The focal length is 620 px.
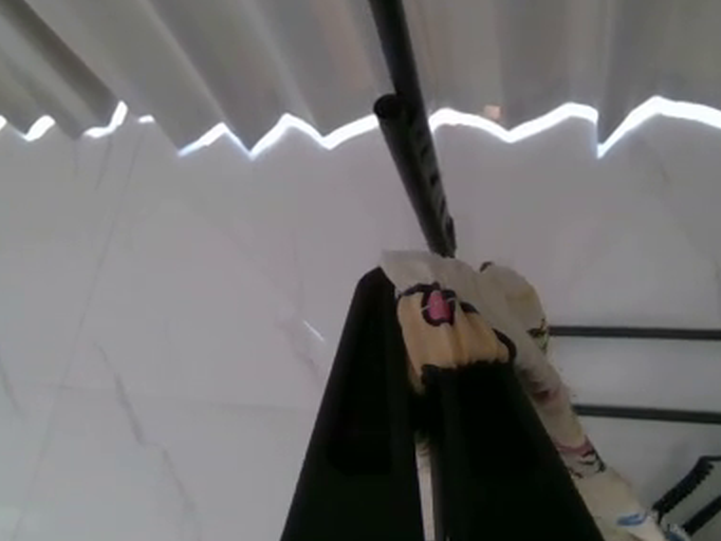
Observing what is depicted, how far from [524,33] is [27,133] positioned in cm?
130.2

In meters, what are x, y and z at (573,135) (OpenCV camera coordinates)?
(0.432, -0.272, 1.263)

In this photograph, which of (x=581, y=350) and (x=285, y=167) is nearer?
(x=581, y=350)

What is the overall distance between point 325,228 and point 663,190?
667 millimetres

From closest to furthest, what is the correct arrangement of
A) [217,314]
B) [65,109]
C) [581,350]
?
1. [581,350]
2. [217,314]
3. [65,109]

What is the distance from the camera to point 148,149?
60.23 inches

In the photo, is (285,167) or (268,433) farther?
(285,167)

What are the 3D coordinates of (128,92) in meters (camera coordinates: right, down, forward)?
(-0.539, -0.412, 1.437)

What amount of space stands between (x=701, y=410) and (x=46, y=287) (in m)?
1.39

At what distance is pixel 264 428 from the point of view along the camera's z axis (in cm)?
117.9

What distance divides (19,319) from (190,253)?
448 millimetres

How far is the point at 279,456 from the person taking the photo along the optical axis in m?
1.15

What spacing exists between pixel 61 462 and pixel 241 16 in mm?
971

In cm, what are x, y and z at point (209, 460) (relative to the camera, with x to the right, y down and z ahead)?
(-29.3, 37.0, 117.8)

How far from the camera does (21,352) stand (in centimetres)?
139.3

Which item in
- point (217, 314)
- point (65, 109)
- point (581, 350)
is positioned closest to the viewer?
point (581, 350)

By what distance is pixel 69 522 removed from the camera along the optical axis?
119.4cm

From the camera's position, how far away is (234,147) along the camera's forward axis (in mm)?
1469

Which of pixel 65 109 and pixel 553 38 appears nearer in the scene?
pixel 553 38

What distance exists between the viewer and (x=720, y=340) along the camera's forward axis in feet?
3.42

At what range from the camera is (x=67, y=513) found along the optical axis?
1205 mm

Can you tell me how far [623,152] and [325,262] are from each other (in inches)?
24.84

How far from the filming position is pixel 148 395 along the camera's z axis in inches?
49.96
